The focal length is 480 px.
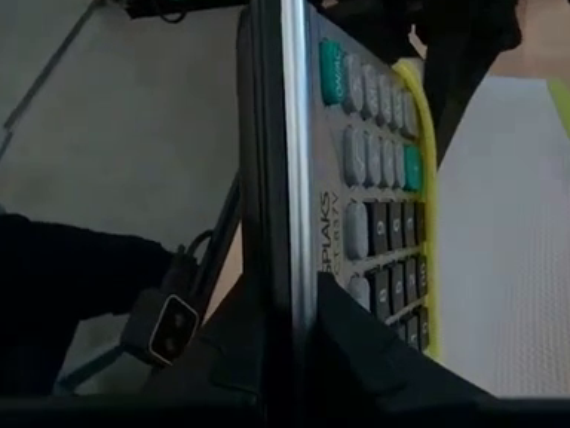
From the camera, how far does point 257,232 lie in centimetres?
9.2

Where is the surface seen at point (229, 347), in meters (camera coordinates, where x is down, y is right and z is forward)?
(0.019, -0.008, 0.071)

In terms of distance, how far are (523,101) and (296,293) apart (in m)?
0.361

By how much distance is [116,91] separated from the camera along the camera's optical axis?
1964 millimetres

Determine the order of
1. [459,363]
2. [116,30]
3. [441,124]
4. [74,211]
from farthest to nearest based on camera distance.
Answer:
1. [116,30]
2. [74,211]
3. [459,363]
4. [441,124]

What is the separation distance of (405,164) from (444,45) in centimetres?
8.7

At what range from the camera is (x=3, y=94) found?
86.53 inches

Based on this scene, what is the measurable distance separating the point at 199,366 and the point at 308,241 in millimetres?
31

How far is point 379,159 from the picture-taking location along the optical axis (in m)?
0.138

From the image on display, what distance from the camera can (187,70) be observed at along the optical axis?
190.9 cm

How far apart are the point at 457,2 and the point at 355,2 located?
4.2 centimetres

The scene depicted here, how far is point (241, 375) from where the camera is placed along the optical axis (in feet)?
0.209

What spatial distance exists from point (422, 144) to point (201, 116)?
163.4 centimetres

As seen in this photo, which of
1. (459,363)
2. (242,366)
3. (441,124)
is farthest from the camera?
(459,363)

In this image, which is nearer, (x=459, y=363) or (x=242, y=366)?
(x=242, y=366)

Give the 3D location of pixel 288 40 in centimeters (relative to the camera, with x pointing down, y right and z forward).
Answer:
(-3.0, 0.0, 8.5)

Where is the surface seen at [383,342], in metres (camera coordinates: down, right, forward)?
(0.019, 0.015, 0.074)

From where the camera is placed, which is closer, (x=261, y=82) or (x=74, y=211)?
(x=261, y=82)

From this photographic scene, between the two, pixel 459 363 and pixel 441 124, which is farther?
pixel 459 363

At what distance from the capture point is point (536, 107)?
0.377 metres

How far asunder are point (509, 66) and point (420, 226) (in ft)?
0.978

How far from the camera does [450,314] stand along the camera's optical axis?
310mm

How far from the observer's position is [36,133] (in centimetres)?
195.9
